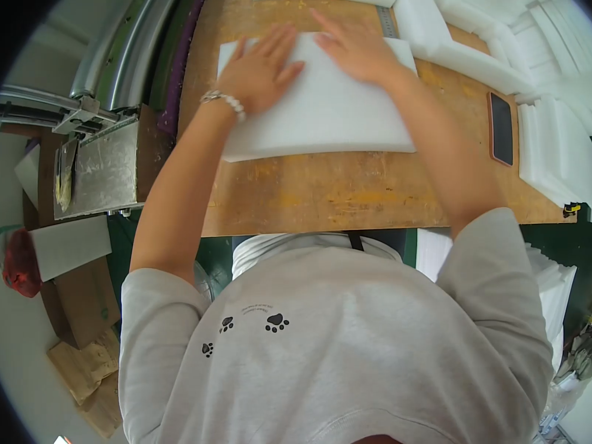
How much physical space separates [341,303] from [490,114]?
1.641 ft

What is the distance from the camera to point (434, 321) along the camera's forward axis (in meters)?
0.152

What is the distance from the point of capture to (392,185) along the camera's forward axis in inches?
13.72

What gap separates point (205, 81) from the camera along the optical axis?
33.4 cm

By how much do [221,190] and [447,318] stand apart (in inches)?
13.94

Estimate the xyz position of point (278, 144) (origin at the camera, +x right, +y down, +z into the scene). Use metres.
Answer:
(-0.024, -0.103, 0.290)

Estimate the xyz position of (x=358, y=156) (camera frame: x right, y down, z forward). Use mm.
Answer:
(99, -107, 346)

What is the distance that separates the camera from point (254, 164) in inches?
13.85

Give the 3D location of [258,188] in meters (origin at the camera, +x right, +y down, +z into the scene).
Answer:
(-0.060, -0.054, 0.357)

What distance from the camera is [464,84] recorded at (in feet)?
1.039

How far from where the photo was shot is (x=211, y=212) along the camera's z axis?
36.2 centimetres

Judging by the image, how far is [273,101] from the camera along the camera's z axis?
0.261 m

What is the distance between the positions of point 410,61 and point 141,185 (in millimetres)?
440

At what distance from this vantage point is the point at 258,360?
14.6 cm

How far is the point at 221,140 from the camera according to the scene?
0.241 metres
